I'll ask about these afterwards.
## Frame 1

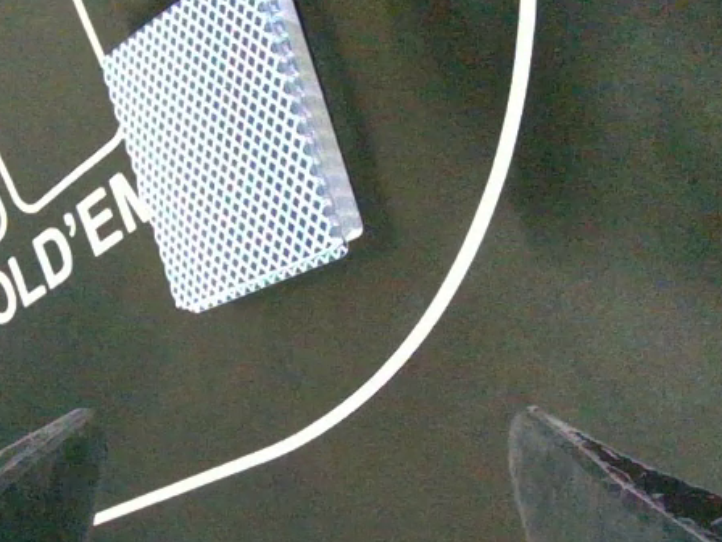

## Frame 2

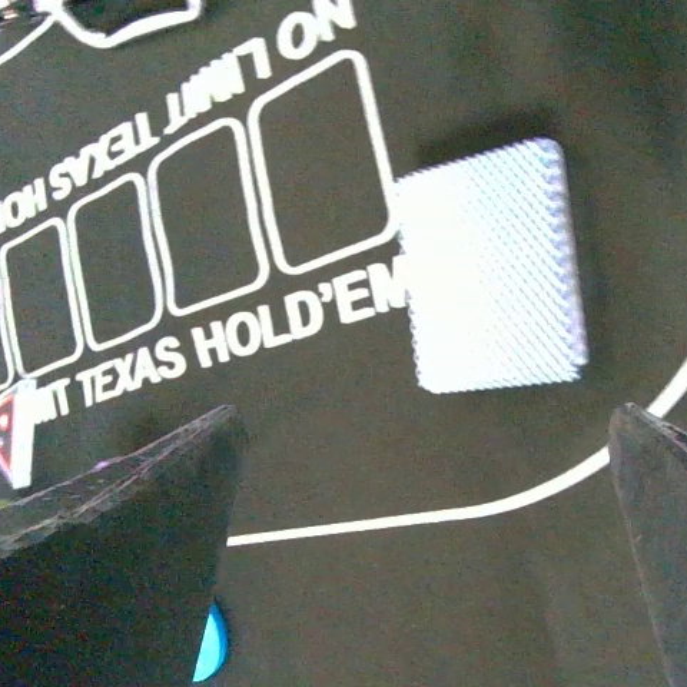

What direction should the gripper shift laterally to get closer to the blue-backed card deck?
right
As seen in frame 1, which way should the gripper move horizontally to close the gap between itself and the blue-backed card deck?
left
